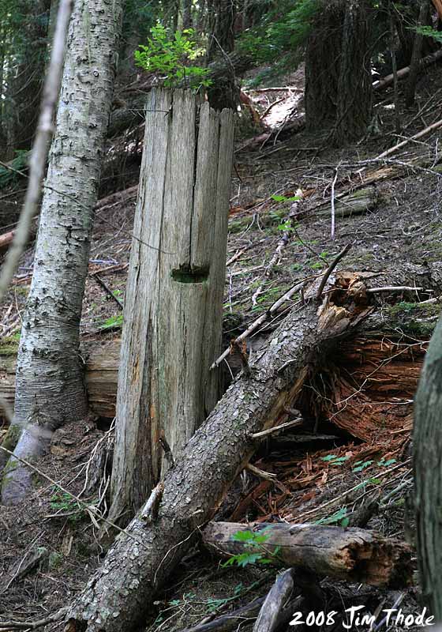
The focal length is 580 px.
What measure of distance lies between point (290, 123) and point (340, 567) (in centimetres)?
871

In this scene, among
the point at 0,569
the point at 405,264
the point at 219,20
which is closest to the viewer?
the point at 0,569

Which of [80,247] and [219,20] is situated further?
[219,20]

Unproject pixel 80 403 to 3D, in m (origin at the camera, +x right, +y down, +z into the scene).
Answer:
(-1.07, 0.67, 4.46)

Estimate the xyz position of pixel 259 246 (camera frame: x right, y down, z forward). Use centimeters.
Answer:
(40, -72, 605)

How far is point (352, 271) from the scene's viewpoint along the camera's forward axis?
421 cm

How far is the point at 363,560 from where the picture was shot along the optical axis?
2156 mm

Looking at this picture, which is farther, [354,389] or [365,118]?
[365,118]

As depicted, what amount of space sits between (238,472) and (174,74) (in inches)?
240

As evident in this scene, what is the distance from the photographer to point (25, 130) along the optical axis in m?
11.1

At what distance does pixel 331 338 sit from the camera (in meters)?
3.53

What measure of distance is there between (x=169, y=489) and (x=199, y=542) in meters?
0.32

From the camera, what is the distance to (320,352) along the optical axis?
354 centimetres

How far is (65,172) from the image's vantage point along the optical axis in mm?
4449

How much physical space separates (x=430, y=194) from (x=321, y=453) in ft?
11.0

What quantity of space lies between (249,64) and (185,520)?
8076mm

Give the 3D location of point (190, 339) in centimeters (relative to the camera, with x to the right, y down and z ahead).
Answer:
(-19, 14, 357)

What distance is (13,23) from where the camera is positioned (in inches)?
403

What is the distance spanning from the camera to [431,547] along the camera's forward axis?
1351 millimetres

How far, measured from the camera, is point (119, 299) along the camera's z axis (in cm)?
574

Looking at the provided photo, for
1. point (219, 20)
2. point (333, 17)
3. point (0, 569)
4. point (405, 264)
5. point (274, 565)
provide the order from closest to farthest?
point (274, 565), point (0, 569), point (405, 264), point (333, 17), point (219, 20)

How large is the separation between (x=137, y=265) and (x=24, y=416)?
156 cm

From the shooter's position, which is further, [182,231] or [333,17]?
[333,17]
